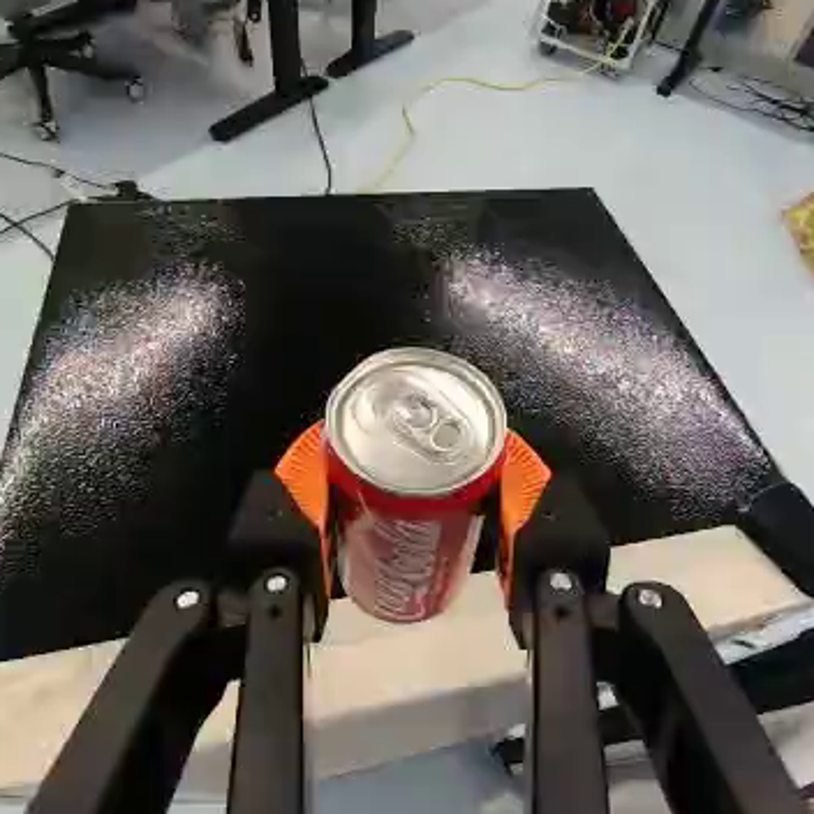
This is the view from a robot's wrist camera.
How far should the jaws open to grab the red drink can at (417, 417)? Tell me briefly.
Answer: Somewhere near 0.048 m.
